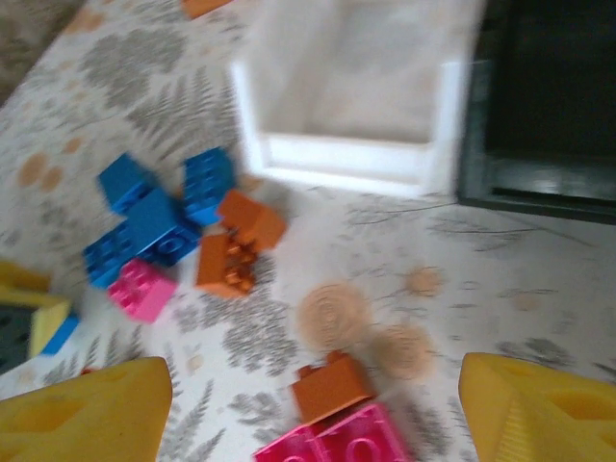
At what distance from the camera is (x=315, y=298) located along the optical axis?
0.22 meters

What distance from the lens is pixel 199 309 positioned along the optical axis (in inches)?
9.69

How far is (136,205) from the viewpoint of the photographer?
0.26 m

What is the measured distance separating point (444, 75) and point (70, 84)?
1.407ft

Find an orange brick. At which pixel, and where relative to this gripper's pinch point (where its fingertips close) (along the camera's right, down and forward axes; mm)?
(330,387), offset (8, 35, 75)

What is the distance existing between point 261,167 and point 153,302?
115 mm

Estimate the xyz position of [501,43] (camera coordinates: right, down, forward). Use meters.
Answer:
(0.079, -0.078, 0.154)

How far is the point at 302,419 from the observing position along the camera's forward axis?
167 millimetres

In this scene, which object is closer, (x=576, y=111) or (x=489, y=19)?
(x=489, y=19)

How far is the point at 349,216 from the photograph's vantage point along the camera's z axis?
0.23 m

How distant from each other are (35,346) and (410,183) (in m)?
0.25

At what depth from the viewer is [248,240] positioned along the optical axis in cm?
22.3

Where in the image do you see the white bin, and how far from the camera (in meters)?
(346, 154), 0.200 meters

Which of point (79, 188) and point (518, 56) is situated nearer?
point (518, 56)

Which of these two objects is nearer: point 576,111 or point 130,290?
point 576,111

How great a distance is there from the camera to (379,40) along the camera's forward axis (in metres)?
0.27

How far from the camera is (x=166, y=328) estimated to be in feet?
0.82

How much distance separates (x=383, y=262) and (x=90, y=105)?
0.35m

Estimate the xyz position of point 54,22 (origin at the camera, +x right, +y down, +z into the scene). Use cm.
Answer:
(-36.3, -29.5, 52.6)
